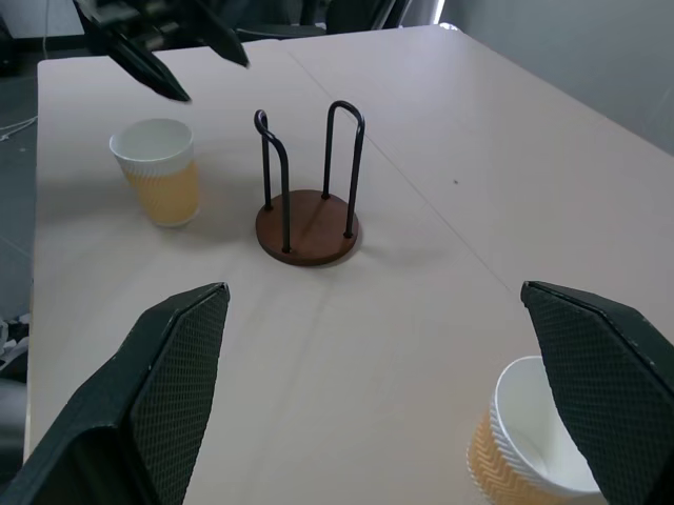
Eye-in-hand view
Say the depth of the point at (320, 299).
0.367 m

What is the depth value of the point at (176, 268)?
0.379 m

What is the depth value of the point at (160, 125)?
0.395 m

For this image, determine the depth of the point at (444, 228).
0.442 m

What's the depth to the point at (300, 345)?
0.334 m

